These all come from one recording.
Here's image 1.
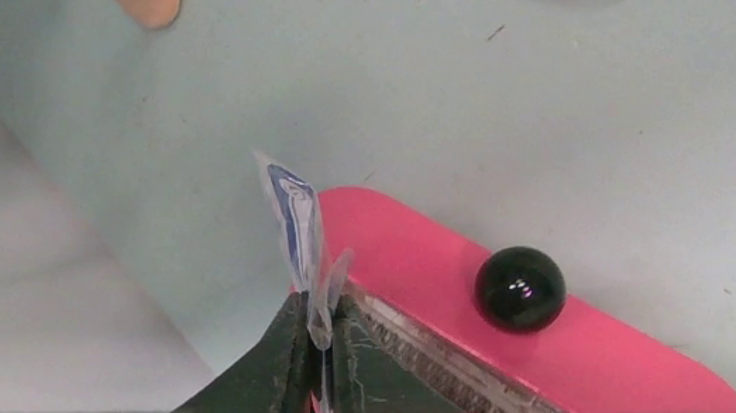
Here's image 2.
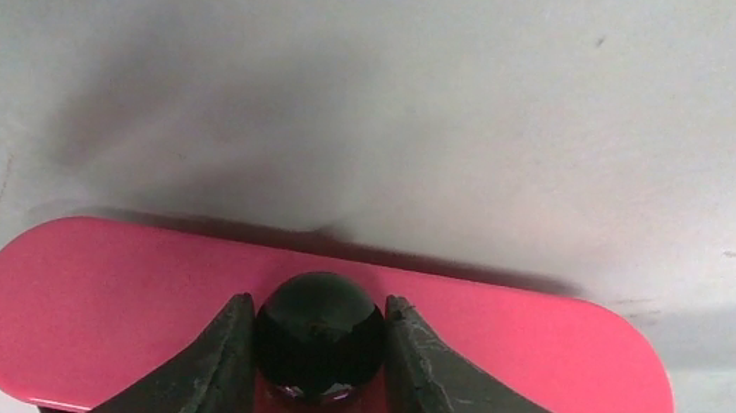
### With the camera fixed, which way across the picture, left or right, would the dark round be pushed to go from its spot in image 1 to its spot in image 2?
left

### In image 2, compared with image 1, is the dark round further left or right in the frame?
left

